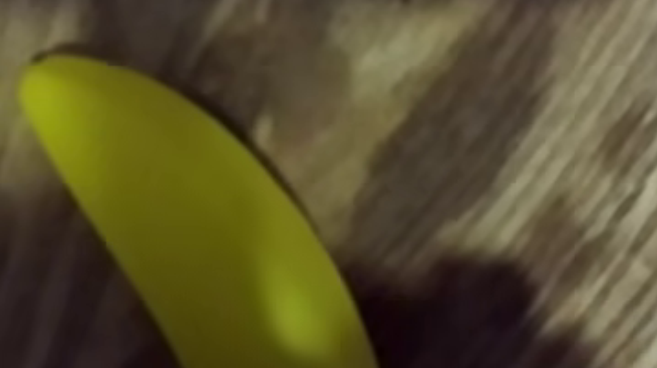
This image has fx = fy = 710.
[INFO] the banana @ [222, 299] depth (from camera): 13 cm
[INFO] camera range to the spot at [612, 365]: 16 cm
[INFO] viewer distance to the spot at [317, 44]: 14 cm
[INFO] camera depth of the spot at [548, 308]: 16 cm
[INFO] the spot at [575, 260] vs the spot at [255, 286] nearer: The spot at [255, 286]
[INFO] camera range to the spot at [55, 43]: 14 cm
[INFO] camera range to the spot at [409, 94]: 14 cm
